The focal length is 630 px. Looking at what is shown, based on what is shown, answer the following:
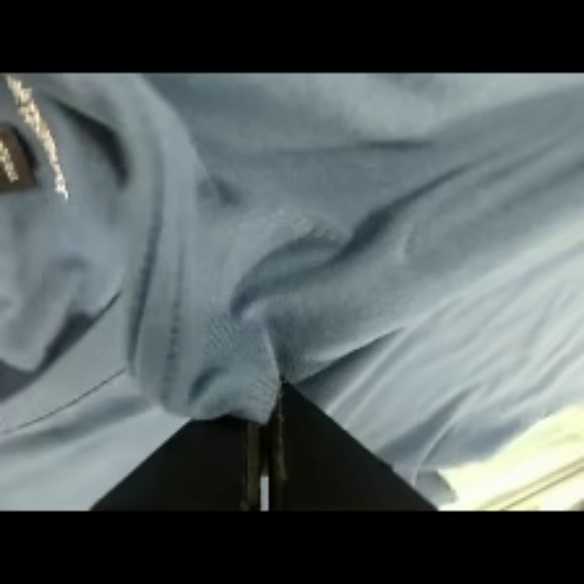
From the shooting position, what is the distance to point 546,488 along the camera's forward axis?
571 millimetres

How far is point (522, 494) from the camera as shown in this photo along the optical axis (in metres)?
0.548

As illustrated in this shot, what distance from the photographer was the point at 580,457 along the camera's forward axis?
560 mm
